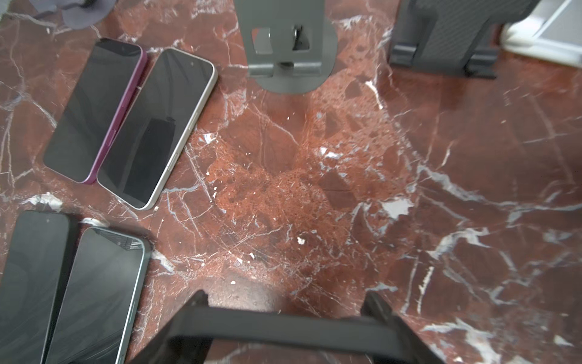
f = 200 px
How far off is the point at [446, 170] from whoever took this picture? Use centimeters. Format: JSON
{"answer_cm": 15.7}
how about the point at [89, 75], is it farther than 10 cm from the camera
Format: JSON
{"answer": true}
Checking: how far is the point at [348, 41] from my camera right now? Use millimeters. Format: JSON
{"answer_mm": 189}
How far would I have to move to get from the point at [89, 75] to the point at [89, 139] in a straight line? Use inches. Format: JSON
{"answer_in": 2.8}
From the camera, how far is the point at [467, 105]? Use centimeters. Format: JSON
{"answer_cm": 16.2}
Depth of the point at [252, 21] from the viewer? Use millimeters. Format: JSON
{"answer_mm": 138}
